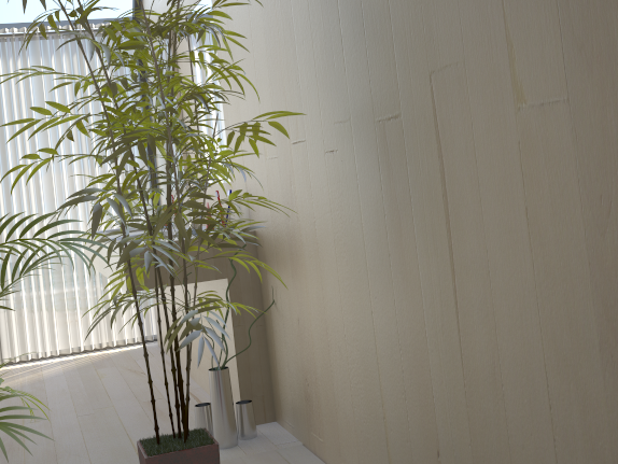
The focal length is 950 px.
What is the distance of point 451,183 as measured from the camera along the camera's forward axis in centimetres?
208

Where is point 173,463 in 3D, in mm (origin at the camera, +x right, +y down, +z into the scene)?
(-364, 621, 2654)

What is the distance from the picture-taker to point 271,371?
3.90 m

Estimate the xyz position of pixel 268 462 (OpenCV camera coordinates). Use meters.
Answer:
(-0.14, 0.79, 3.39)

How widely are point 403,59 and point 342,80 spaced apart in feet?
1.45

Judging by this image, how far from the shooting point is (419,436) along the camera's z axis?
246 centimetres

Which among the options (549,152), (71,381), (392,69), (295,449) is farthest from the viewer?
(71,381)

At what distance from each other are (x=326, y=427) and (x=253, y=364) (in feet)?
2.37

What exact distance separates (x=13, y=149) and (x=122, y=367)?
1.57m

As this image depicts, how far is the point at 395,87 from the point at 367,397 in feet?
3.18

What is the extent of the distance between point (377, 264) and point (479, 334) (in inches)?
23.0

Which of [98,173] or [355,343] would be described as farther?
[98,173]

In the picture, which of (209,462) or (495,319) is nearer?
(495,319)

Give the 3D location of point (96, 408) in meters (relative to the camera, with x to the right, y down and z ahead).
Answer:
(-0.99, 0.82, 4.58)

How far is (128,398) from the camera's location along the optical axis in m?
4.71

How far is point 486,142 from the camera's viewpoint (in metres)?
1.91

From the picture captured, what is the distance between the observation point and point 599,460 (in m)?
1.67

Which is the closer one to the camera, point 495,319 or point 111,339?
point 495,319

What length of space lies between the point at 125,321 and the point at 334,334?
3462mm

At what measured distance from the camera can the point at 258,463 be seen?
3.39 m

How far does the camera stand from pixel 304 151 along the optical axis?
311 cm

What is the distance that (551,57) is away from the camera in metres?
1.63

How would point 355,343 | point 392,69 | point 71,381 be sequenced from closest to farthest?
1. point 392,69
2. point 355,343
3. point 71,381
